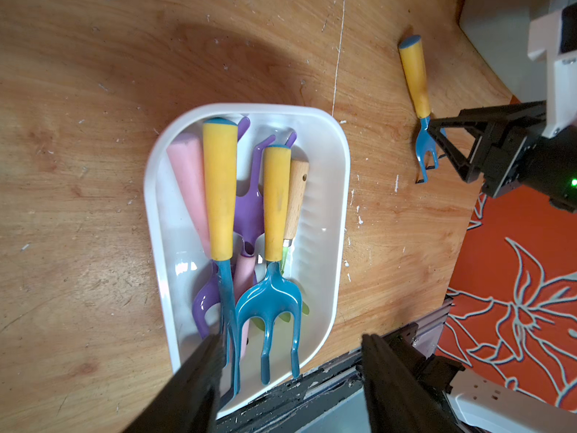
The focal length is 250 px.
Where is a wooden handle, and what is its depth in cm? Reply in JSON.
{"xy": [298, 166], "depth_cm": 24.3}
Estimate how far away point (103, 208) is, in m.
0.182
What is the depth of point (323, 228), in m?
0.262
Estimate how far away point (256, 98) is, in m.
0.225
